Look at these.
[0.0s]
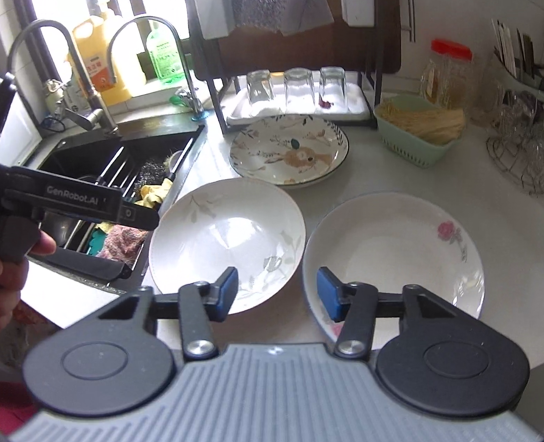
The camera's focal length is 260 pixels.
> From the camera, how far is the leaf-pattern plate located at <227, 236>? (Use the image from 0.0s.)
Approximately 0.327 m.
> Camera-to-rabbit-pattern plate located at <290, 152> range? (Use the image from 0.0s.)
Approximately 0.401 m.
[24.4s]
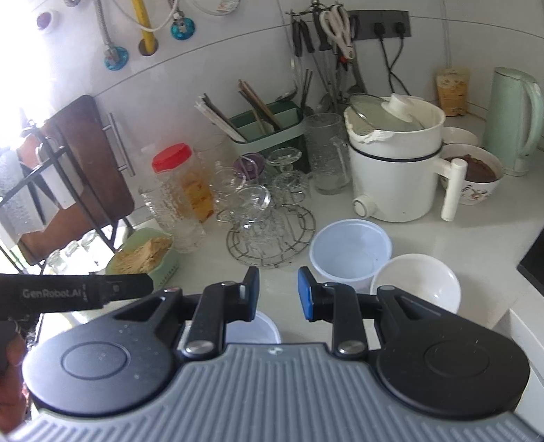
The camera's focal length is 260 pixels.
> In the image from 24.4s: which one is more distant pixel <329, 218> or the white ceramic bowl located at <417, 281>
Pixel <329, 218>.
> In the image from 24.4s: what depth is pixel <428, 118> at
Approximately 0.373 m.
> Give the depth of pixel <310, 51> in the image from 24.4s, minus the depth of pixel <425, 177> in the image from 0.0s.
0.134 m.
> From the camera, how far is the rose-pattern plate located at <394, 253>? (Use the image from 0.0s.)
Approximately 0.271 m.
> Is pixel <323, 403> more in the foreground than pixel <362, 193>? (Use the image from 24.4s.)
Yes.
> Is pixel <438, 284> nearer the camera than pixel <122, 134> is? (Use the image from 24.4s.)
Yes.
